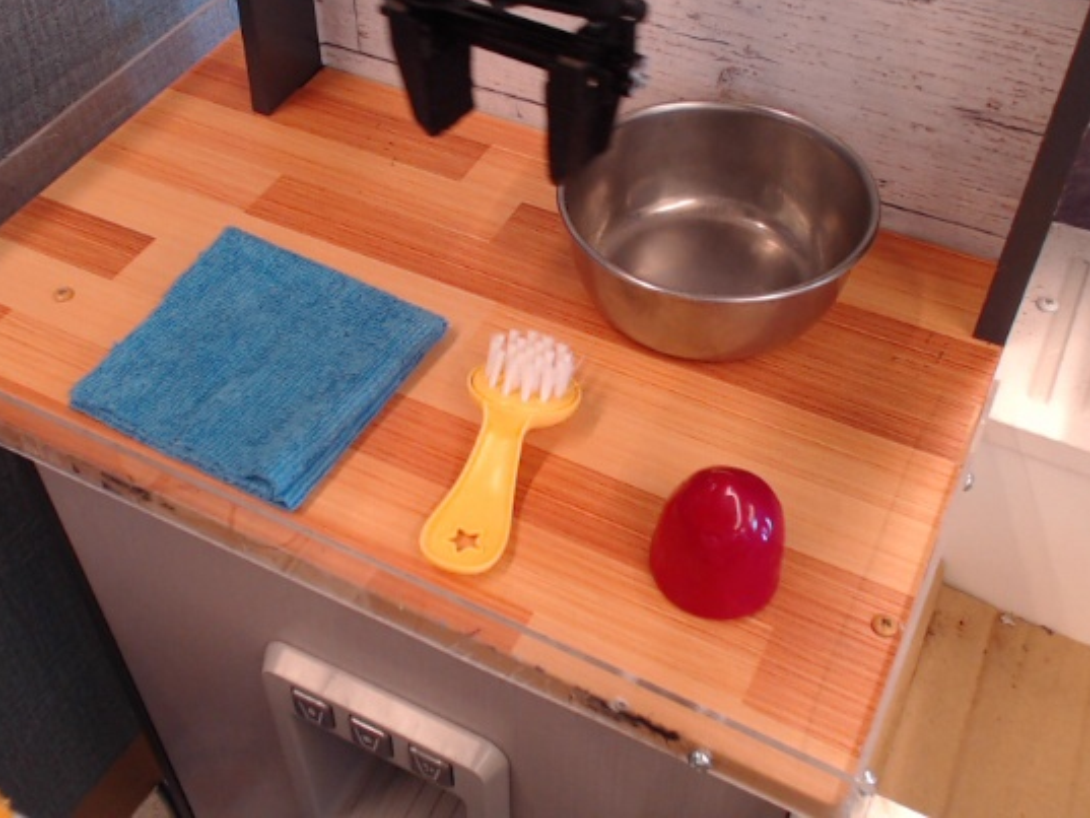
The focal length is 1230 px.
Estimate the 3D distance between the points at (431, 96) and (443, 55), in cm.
1.5
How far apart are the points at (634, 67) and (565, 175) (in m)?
0.05
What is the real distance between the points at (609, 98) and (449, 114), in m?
0.07
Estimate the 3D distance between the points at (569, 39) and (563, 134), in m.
0.03
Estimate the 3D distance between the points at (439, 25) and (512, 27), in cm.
3.0
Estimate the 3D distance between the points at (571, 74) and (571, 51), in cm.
0.7
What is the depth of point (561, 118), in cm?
39.3
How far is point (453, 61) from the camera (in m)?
0.43
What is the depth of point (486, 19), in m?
0.40
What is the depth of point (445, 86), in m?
0.44
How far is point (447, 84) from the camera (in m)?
0.44
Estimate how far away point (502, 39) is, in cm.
40.2
